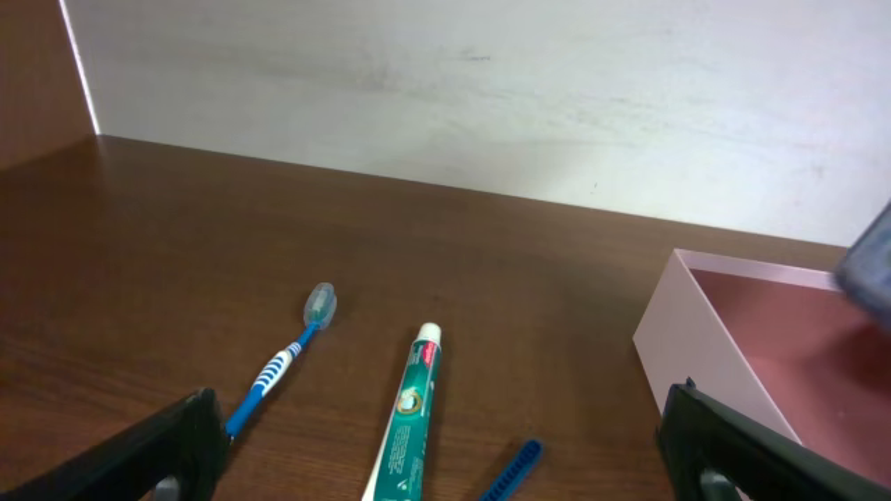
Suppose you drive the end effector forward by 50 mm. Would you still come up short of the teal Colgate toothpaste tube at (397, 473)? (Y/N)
Y

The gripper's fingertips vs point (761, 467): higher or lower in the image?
higher

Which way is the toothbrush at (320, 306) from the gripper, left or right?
left

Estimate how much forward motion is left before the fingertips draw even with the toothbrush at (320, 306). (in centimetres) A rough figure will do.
22 cm

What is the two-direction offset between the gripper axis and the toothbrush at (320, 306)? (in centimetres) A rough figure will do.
left 10 cm, then down 12 cm

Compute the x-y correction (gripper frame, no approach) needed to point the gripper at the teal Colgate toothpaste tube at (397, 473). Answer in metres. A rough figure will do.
left 0.03 m, then down 0.14 m

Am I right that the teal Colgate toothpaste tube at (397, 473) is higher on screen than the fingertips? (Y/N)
N

